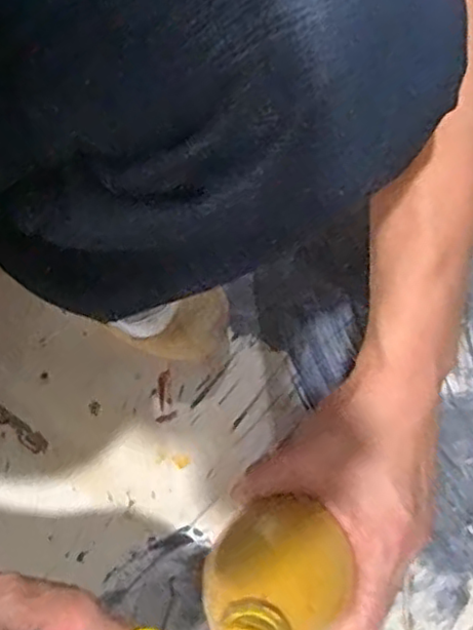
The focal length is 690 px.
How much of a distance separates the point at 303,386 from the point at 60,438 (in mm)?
211

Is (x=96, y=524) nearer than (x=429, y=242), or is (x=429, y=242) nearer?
(x=429, y=242)

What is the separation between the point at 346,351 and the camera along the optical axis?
0.612m

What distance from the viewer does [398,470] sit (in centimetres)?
36.2

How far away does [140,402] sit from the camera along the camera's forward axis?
0.574 metres

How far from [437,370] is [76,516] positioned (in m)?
0.309

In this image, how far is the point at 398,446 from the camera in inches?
14.33

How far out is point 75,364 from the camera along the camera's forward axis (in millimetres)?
584

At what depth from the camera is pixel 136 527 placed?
0.529m

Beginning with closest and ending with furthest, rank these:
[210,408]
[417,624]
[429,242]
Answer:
[429,242] < [417,624] < [210,408]

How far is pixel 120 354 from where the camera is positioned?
0.593 meters

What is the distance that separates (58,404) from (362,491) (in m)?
0.299

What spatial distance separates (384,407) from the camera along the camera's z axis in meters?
0.365

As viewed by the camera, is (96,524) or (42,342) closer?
(96,524)

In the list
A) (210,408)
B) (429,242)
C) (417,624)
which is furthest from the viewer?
(210,408)

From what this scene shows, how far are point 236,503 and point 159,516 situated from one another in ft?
0.203

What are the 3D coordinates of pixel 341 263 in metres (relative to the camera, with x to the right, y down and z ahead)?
(0.094, -0.046, 0.638)

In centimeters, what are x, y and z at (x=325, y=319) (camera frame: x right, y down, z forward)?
(7.9, 0.5, 62.5)

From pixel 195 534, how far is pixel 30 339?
0.219 m

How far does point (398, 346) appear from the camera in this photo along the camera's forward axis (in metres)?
0.363

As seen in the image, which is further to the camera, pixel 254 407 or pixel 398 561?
pixel 254 407

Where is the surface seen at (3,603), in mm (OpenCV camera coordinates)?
(-95, 119, 270)

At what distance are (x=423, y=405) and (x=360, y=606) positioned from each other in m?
0.107
